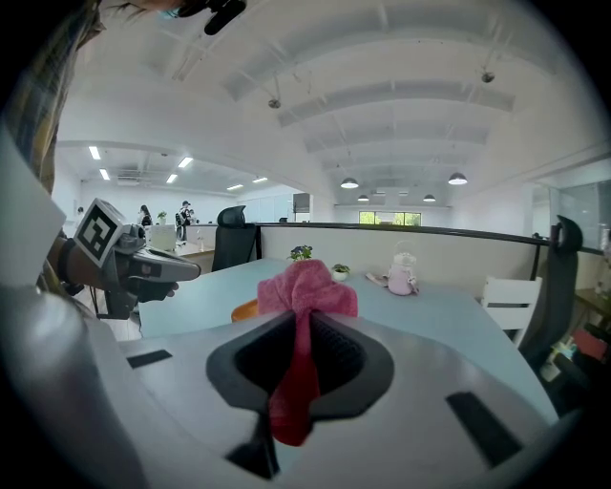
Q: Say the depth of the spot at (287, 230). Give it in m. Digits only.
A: 0.938
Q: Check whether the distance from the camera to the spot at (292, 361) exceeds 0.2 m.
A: no
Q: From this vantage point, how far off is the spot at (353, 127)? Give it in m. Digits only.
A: 3.076
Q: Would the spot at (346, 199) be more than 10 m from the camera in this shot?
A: no
